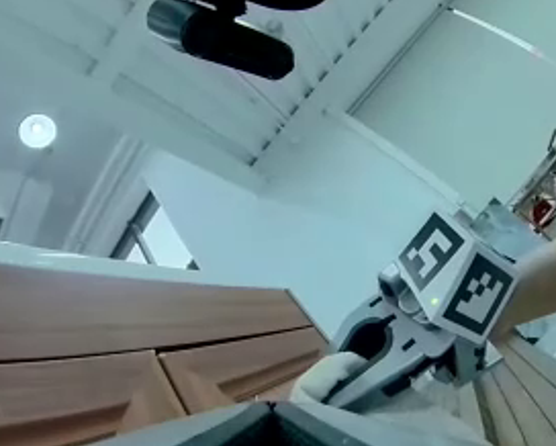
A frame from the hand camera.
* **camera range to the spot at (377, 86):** 326 cm
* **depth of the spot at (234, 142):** 318 cm
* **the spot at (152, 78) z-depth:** 221 cm
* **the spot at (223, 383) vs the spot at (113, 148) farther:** The spot at (113, 148)
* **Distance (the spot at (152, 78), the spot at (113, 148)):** 292 cm
